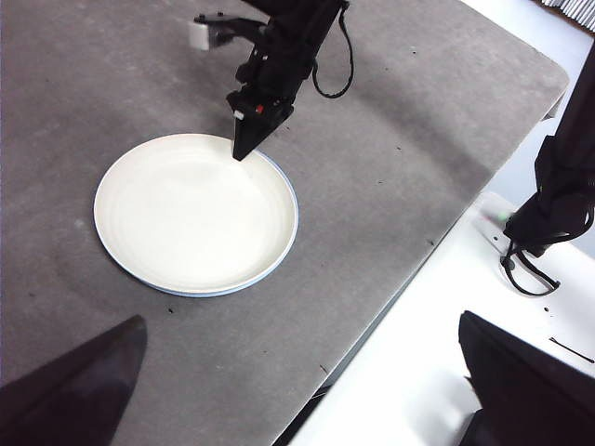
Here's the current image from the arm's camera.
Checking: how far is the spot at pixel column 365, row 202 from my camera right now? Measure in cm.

54.7

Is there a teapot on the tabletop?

No, there isn't.

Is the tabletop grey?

Yes, the tabletop is grey.

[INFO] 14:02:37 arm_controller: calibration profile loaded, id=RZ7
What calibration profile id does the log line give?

The calibration profile id is RZ7.

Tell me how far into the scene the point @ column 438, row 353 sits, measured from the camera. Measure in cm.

45.0

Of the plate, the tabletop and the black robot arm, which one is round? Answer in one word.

Plate

